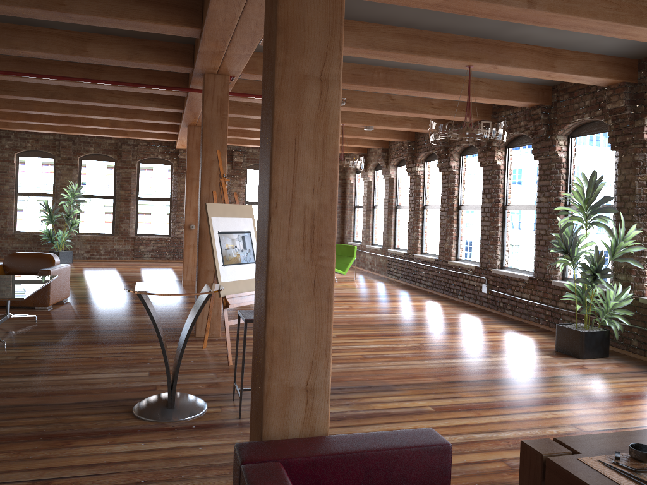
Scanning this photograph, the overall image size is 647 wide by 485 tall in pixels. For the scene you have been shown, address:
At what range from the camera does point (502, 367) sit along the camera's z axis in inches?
225

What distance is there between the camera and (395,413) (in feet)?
14.0

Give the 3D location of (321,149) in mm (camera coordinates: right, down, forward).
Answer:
(-7, -278, 2330)

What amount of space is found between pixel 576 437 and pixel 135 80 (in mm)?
6978

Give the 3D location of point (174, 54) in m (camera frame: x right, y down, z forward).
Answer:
(-1.71, -1.85, 6.39)

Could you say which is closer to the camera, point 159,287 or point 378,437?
point 378,437

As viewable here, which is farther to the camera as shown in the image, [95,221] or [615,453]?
[95,221]

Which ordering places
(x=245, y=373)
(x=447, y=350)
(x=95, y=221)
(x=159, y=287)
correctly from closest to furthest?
(x=159, y=287) < (x=245, y=373) < (x=447, y=350) < (x=95, y=221)

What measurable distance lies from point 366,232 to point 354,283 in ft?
9.70

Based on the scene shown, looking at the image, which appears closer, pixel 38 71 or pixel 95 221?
pixel 38 71

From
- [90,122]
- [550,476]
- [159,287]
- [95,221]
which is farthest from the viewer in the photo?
[95,221]

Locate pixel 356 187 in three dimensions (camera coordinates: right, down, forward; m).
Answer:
(0.96, -0.83, 16.20)

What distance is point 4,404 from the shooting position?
13.6 feet

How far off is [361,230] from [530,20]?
1132 centimetres

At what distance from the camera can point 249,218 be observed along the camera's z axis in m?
6.09

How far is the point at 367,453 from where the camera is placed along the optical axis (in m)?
2.16

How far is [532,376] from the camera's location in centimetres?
543

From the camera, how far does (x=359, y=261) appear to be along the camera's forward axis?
1530cm

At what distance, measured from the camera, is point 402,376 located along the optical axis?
207 inches

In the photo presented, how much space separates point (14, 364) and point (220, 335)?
87.7 inches

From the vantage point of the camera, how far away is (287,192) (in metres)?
2.29

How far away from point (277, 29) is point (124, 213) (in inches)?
541

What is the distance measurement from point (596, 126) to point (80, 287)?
8.73 metres
